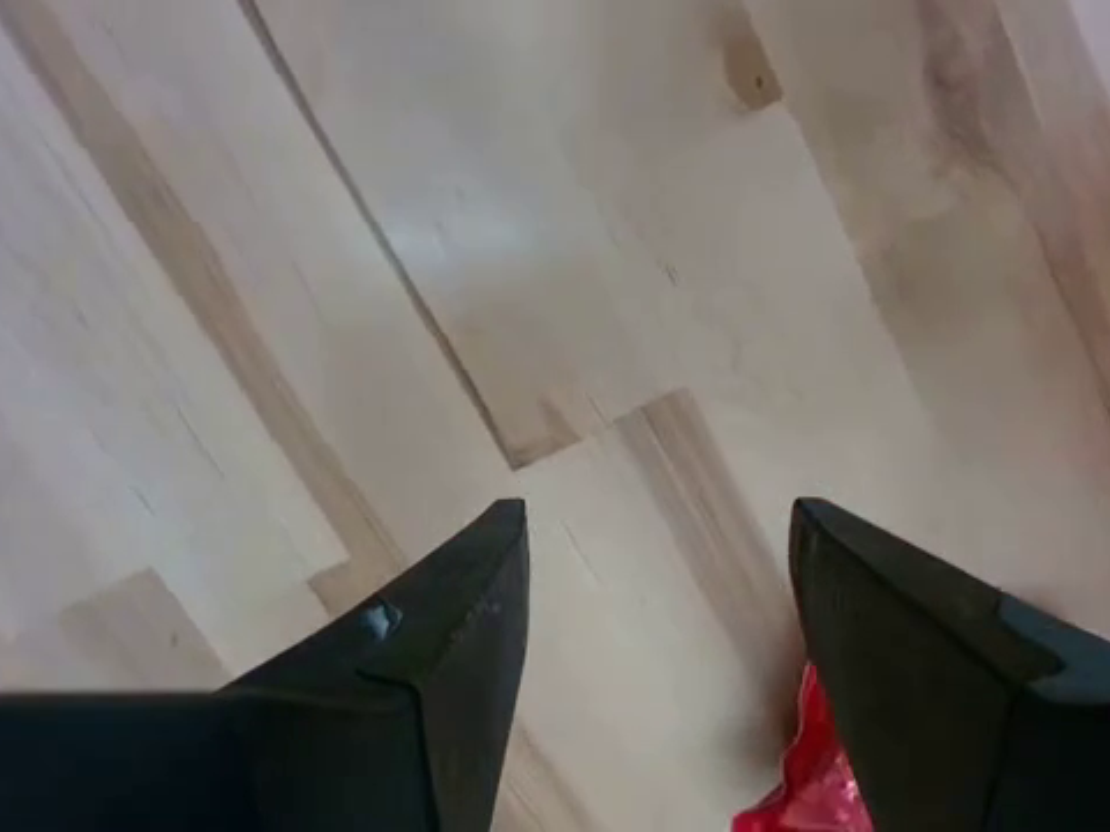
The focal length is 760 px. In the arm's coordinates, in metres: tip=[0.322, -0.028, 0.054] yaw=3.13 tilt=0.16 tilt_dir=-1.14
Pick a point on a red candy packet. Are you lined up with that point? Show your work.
Red candy packet: at (826, 784)
Going straight down, the gripper lands at: (675, 437)
Offset right in the picture: about 0.037 m
Offset up in the picture: about -0.079 m
Picture right, in the arm's axes = (cos(yaw), sin(yaw)) = (cos(3.13), sin(3.13)) = (-1.000, 0.012)
Picture up, in the arm's axes = (-sin(yaw), cos(yaw)) = (-0.012, -1.000)
Move = offset right * picture right + offset up * picture up = 0.037 * (-1.000, 0.012) + (-0.079) * (-0.012, -1.000) = (-0.036, 0.079) m
New position = tip + move = (0.322, -0.028) + (-0.036, 0.079) = (0.286, 0.051) m
Distance to move = sqrt((-0.036)^2 + 0.079^2) = 0.087 m
Lined up (within 0.02 m)? 0.087 >= 0.02, so no
